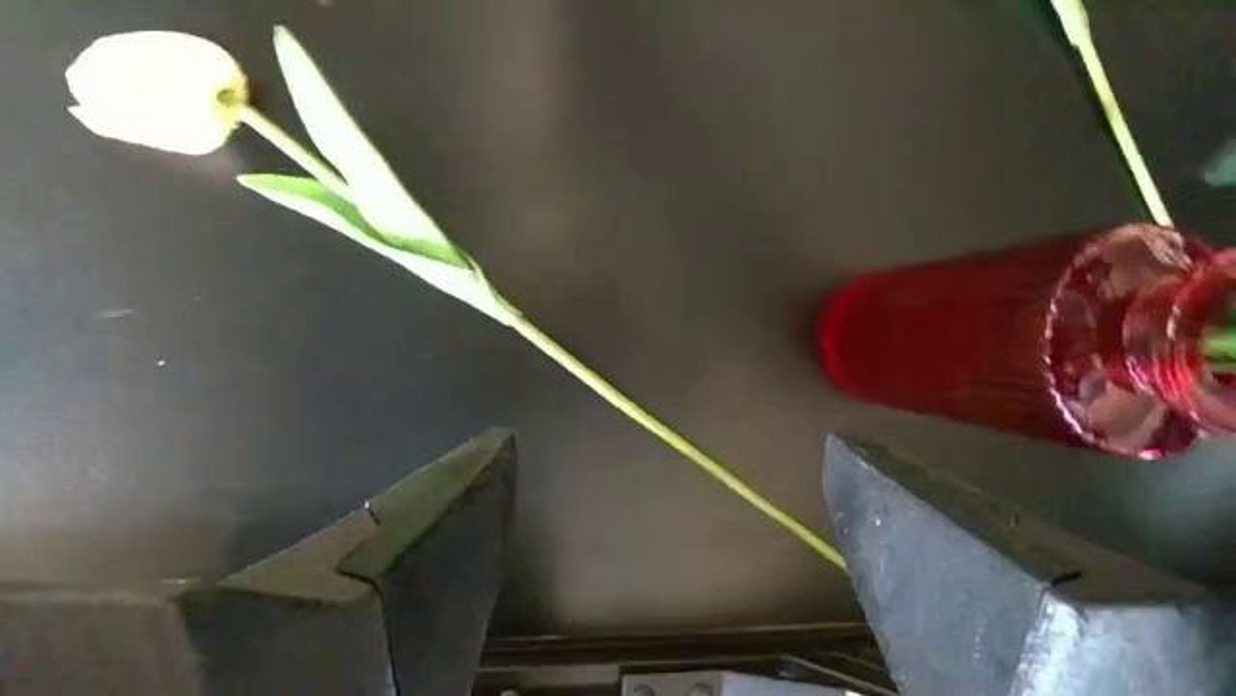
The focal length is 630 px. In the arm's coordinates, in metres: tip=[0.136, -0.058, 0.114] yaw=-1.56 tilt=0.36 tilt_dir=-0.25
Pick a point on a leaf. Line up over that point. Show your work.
Leaf: at (383, 202)
Spot straight below the gripper: (617, 403)
Offset right in the image ≈ -0.080 m
Offset up in the image ≈ 0.069 m
Image right, in the arm's axes = (cos(yaw), sin(yaw)) = (cos(-1.56), sin(-1.56)) = (0.011, -1.000)
Image up, in the arm's axes = (-sin(yaw), cos(yaw)) = (1.000, 0.011)
Move = offset right × image right + offset up × image up = -0.080 × (0.011, -1.000) + 0.069 × (1.000, 0.011) = (0.068, 0.081) m
Goal = tip + move = (0.136, -0.058) + (0.068, 0.081) = (0.204, 0.023) m
Distance to move = √(0.068² + 0.081²) = 0.106 m
Lined up before moving (within 0.02 m)? 0.106 ≥ 0.02, so no
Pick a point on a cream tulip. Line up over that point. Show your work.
Cream tulip: at (157, 80)
Spot straight below the gripper: (617, 403)
Offset right in the image ≈ -0.148 m
Offset up in the image ≈ 0.106 m
Image right, in the arm's axes = (cos(yaw), sin(yaw)) = (cos(-1.56), sin(-1.56)) = (0.011, -1.000)
Image up, in the arm's axes = (-sin(yaw), cos(yaw)) = (1.000, 0.011)
Move = offset right × image right + offset up × image up = -0.148 × (0.011, -1.000) + 0.106 × (1.000, 0.011) = (0.104, 0.149) m
Goal = tip + move = (0.136, -0.058) + (0.104, 0.149) = (0.240, 0.091) m
Distance to move = √(0.104² + 0.149²) = 0.182 m
Lined up before moving (within 0.02 m)? 0.182 ≥ 0.02, so no
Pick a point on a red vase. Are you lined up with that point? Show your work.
Red vase: at (1032, 339)
Spot straight below the gripper: (617, 403)
Offset right in the image ≈ 0.084 m
Offset up in the image ≈ 0.022 m
Image right, in the arm's axes = (cos(yaw), sin(yaw)) = (cos(-1.56), sin(-1.56)) = (0.011, -1.000)
Image up, in the arm's axes = (-sin(yaw), cos(yaw)) = (1.000, 0.011)
Move = offset right × image right + offset up × image up = 0.084 × (0.011, -1.000) + 0.022 × (1.000, 0.011) = (0.023, -0.084) m
Goal = tip + move = (0.136, -0.058) + (0.023, -0.084) = (0.159, -0.142) m
Distance to move = √(0.023² + (-0.084)²) = 0.087 m
Lined up (within 0.02 m)? 0.087 ≥ 0.02, so no
